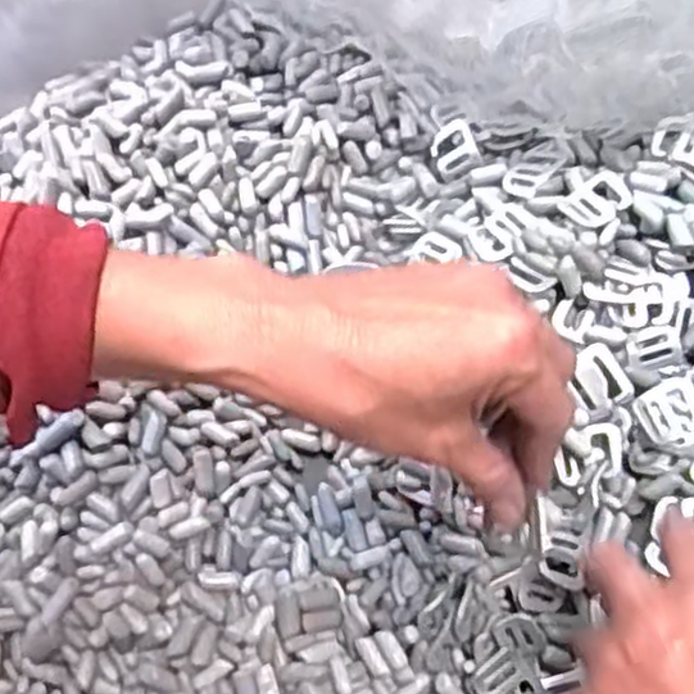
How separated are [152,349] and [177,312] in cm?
1.3

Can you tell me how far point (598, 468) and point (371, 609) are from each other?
4.90 inches

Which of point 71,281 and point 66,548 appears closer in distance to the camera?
point 71,281

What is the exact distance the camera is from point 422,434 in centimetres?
29.1

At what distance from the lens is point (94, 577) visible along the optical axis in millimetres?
432

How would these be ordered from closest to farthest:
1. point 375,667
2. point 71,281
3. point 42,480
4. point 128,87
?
point 71,281, point 375,667, point 42,480, point 128,87

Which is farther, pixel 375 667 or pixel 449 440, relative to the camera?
pixel 375 667

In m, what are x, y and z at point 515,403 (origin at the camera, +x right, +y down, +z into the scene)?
(0.055, 0.018, 0.295)

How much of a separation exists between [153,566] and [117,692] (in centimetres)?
5.8

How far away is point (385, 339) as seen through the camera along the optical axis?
280 millimetres

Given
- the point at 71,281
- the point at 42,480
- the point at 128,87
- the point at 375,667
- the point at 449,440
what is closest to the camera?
the point at 71,281

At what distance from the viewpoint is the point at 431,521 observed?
433 millimetres

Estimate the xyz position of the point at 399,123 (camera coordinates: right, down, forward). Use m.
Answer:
(0.029, -0.123, 0.504)

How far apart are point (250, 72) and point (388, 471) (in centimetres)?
23.9

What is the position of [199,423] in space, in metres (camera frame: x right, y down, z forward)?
(-0.074, 0.039, 0.459)

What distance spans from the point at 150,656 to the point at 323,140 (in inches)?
10.77

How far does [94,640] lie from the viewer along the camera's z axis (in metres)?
0.422

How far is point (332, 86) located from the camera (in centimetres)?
51.3

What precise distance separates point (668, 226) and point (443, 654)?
0.739 feet

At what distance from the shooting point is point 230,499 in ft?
1.467

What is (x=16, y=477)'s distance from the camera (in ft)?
1.472

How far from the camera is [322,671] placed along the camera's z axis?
397 millimetres

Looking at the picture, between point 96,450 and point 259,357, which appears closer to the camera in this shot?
point 259,357
